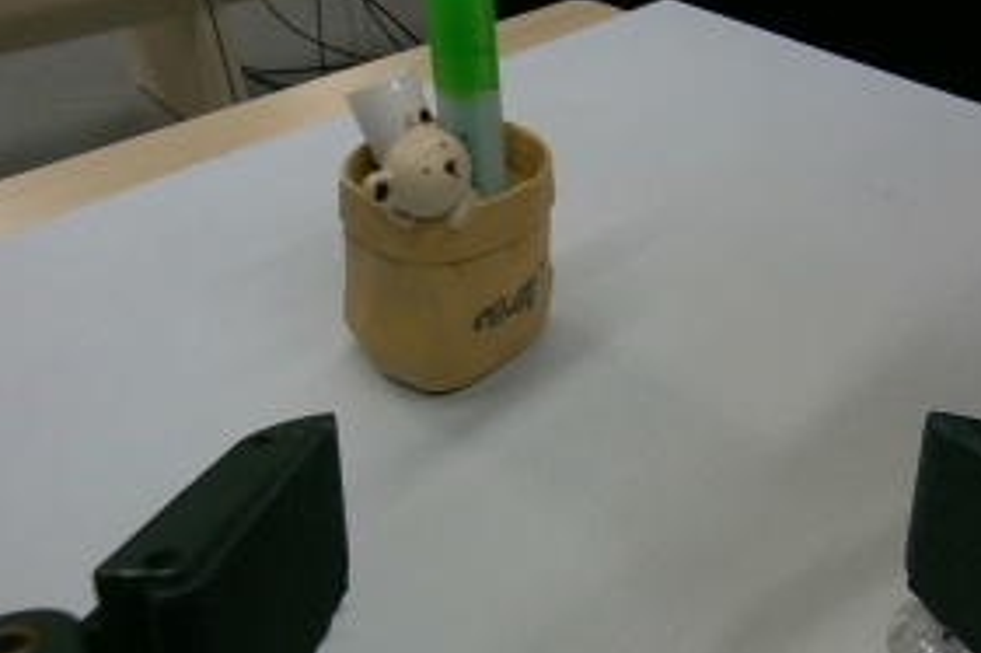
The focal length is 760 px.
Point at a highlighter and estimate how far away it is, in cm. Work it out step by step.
Location: (459, 82)
Endpoints: (439, 91), (498, 87)
Span in pixels = √((498 − 439)² + (91 − 87)²) = 59 px
Actual span ≈ 2.2 cm
Depth = focal length × actual span ÷ span in pixels = 760 × 2.2 ÷ 59 = 28.3 cm
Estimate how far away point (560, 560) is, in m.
0.245
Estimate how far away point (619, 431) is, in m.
0.287
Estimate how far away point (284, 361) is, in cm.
30.6
